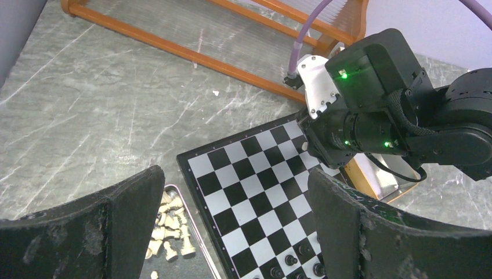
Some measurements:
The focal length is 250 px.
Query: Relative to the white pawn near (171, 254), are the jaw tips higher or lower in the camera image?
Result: In the camera image, the jaw tips appear higher than the white pawn near (171, 254).
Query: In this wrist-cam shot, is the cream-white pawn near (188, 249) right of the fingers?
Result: no
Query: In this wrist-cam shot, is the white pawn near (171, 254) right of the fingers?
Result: no
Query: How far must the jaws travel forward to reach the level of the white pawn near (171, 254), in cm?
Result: The white pawn near (171, 254) is 1.5 centimeters ahead.
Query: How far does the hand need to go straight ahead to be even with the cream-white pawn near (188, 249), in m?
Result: Estimated 0.024 meters.
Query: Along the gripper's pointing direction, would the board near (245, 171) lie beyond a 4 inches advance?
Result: yes
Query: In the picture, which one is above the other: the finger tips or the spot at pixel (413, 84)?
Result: The spot at pixel (413, 84) appears above the finger tips in the picture.
